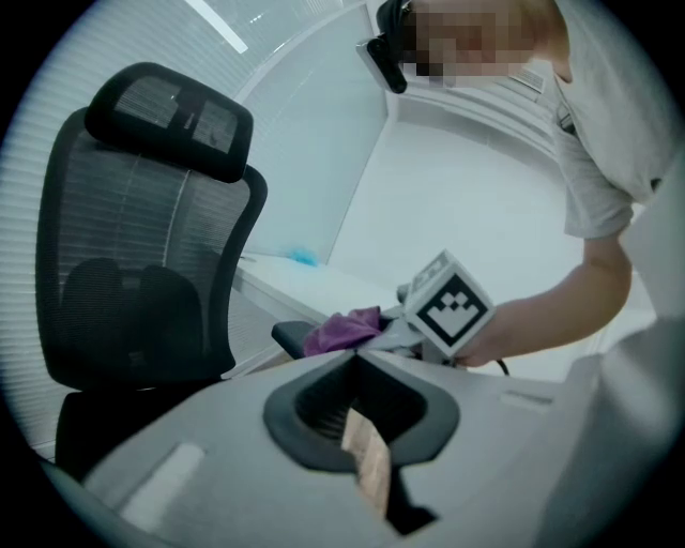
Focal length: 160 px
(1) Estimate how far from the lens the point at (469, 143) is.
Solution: Around 1.209m.
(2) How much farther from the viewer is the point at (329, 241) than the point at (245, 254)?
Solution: Roughly 0.677m.
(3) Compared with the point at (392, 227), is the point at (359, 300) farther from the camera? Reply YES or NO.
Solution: NO
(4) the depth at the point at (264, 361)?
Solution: 1.008m, roughly.
